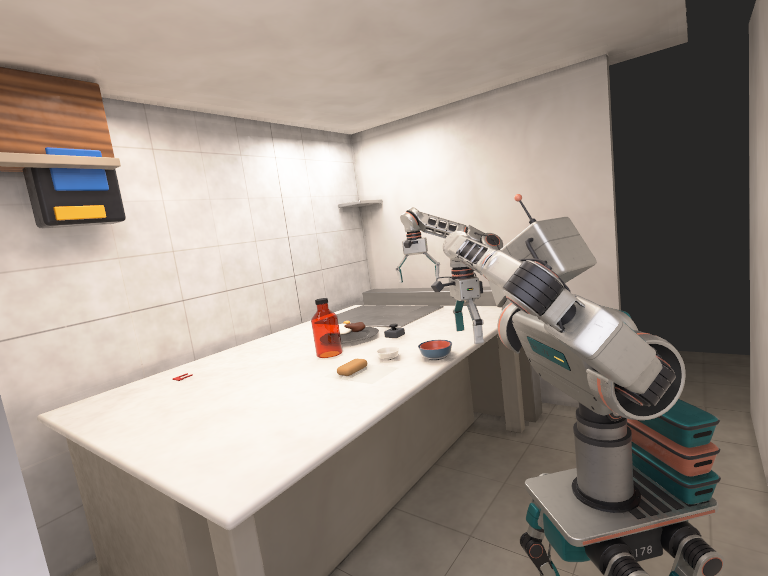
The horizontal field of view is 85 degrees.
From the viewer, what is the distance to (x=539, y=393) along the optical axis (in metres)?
3.01

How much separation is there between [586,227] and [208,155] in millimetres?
2533

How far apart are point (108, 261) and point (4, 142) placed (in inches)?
26.96

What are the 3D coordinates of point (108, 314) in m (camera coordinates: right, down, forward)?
(-1.464, 0.141, 2.227)

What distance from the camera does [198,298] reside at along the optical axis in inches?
103.48

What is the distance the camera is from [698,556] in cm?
114.9

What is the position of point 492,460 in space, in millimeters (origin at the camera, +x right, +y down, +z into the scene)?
(662, 1053, 2558)

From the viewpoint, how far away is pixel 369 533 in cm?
208.0

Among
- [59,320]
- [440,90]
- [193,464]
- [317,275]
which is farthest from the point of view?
[317,275]

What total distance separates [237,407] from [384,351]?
733 mm

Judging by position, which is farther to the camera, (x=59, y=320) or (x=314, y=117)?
(x=314, y=117)

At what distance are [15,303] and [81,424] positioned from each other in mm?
708

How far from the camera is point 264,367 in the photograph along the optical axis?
2150 millimetres

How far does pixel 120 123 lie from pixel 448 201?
2248 mm

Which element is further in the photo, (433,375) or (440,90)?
(440,90)

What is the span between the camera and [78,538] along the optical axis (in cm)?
210.3

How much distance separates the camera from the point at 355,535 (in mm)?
1999

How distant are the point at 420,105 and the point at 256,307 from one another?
193.2 cm

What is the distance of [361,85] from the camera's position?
256.0 centimetres

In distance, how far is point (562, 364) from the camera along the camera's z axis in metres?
1.18

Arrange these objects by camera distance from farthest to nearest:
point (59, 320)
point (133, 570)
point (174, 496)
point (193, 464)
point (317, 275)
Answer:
point (317, 275) → point (59, 320) → point (133, 570) → point (193, 464) → point (174, 496)

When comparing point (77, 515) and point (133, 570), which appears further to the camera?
point (77, 515)

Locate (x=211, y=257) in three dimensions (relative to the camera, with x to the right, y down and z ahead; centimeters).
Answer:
(-111.3, -19.7, 270.3)
